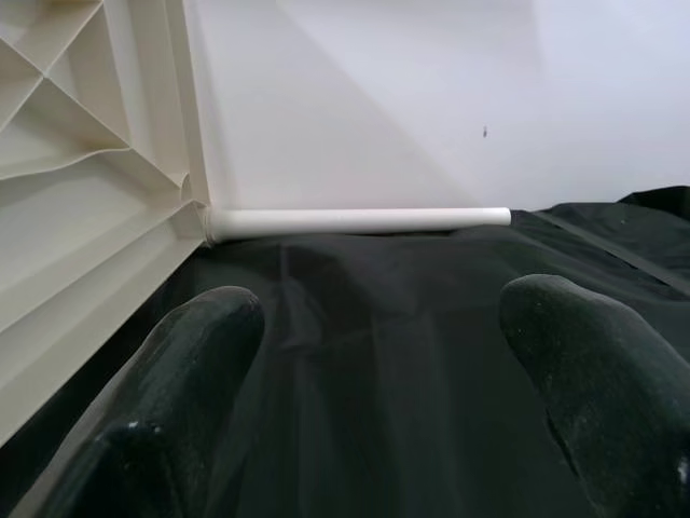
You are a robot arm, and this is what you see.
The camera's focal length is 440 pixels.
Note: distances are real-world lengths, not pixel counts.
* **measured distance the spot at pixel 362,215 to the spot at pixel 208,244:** 18.4 cm
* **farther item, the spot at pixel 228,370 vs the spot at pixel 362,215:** the spot at pixel 362,215
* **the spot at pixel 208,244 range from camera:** 50.9 cm
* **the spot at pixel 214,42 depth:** 52.0 cm
